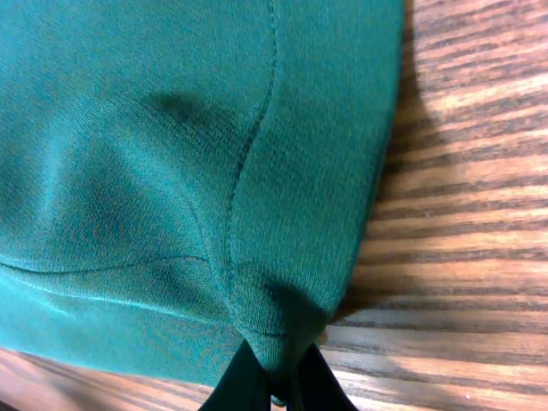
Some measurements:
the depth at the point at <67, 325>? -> Somewhere near 0.16 meters.
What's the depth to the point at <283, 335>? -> About 0.08 meters.
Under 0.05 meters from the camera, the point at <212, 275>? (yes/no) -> no
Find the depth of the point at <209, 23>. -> The point at <209, 23> sits about 0.07 meters away.
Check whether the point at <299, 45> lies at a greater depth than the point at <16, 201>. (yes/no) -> no
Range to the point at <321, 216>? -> 0.07 meters or so.
